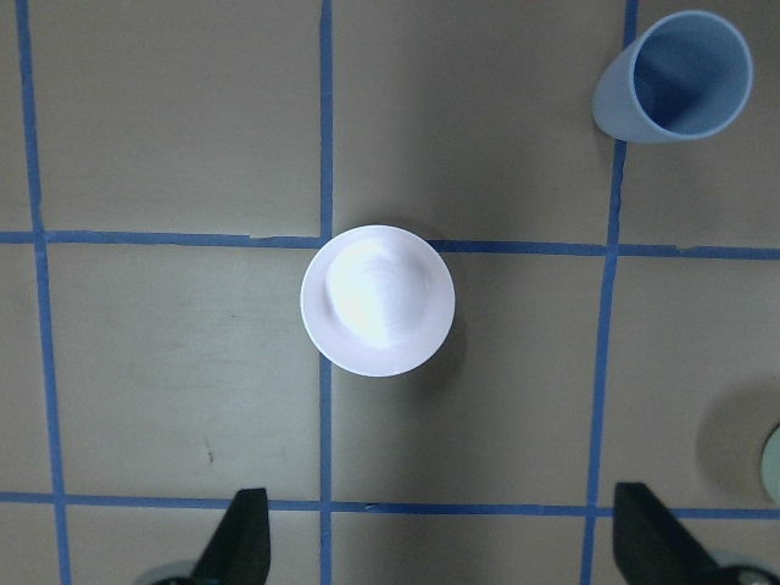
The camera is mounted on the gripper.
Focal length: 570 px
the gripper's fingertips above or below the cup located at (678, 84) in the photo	below
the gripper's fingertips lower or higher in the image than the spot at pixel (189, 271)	lower
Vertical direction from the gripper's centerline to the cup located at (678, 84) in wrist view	up
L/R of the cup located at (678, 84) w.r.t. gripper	right
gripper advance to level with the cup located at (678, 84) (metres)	0.290
